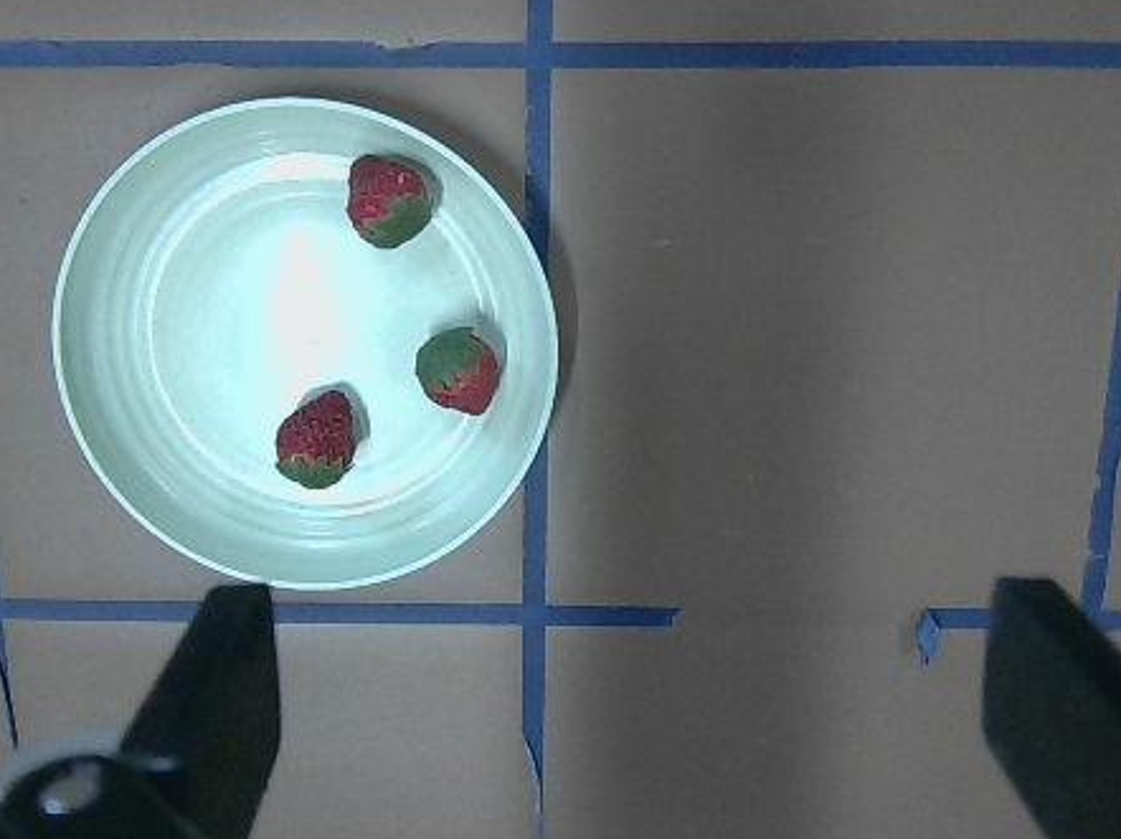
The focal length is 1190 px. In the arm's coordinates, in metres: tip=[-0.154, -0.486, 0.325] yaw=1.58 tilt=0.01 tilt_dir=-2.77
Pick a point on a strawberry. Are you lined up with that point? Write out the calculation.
Strawberry: pixel (457, 368)
Going straight down, the gripper lands at: (591, 263)
Offset right in the image ~ -0.051 m
Offset up in the image ~ -0.035 m
Image right, in the arm's axes = (cos(yaw), sin(yaw)) = (cos(1.58), sin(1.58)) = (-0.009, 1.000)
Image up, in the arm's axes = (-sin(yaw), cos(yaw)) = (-1.000, -0.009)
Move = offset right * image right + offset up * image up = -0.051 * (-0.009, 1.000) + (-0.035) * (-1.000, -0.009) = (0.035, -0.051) m
New position = tip + move = (-0.154, -0.486) + (0.035, -0.051) = (-0.119, -0.537) m
Distance to move = sqrt(0.035**2 + (-0.051)**2) = 0.062 m
Lined up (within 0.02 m)? 0.062 >= 0.02, so no
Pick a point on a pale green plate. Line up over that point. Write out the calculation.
Pale green plate: pixel (221, 292)
Going straight down, the gripper lands at: (591, 263)
Offset right in the image ~ -0.147 m
Offset up in the image ~ -0.008 m
Image right, in the arm's axes = (cos(yaw), sin(yaw)) = (cos(1.58), sin(1.58)) = (-0.009, 1.000)
Image up, in the arm's axes = (-sin(yaw), cos(yaw)) = (-1.000, -0.009)
Move = offset right * image right + offset up * image up = -0.147 * (-0.009, 1.000) + (-0.008) * (-1.000, -0.009) = (0.009, -0.147) m
New position = tip + move = (-0.154, -0.486) + (0.009, -0.147) = (-0.145, -0.633) m
Distance to move = sqrt(0.009**2 + (-0.147)**2) = 0.147 m
Lined up to begin with (within 0.02 m)? 0.147 >= 0.02, so no
